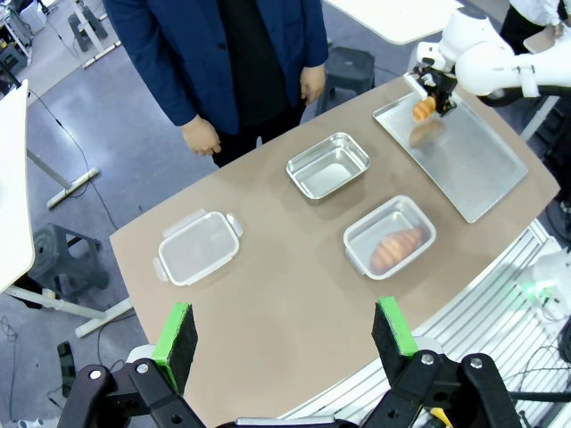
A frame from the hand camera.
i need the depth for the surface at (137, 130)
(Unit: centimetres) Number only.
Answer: 209.9
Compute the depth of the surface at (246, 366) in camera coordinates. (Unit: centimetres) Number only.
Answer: 64.1
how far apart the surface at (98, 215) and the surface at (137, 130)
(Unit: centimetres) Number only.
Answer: 67.1
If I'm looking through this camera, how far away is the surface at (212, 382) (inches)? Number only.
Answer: 24.9
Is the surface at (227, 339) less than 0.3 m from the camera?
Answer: no
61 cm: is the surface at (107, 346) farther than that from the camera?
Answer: yes
